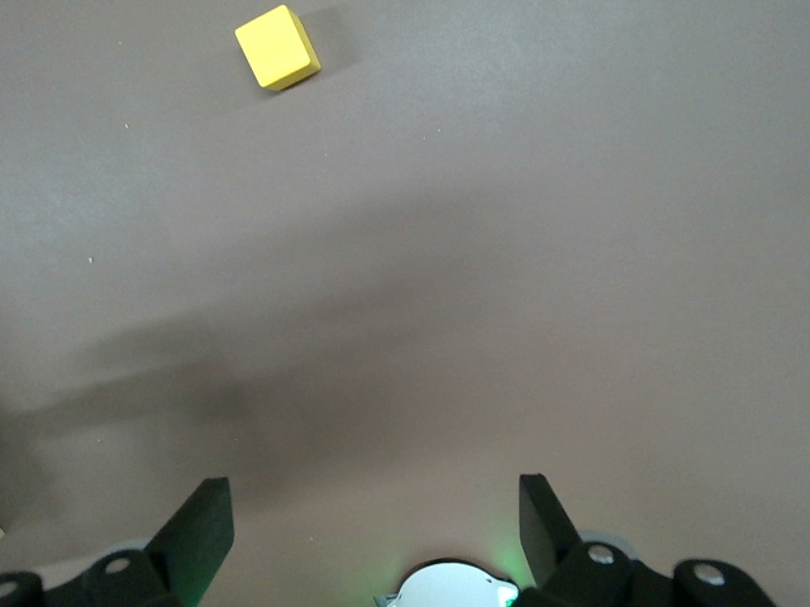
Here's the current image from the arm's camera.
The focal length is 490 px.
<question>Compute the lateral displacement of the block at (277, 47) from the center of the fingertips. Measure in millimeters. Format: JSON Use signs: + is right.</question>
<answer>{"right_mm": -98}</answer>
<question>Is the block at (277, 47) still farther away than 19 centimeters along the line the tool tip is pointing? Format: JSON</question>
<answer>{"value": true}</answer>
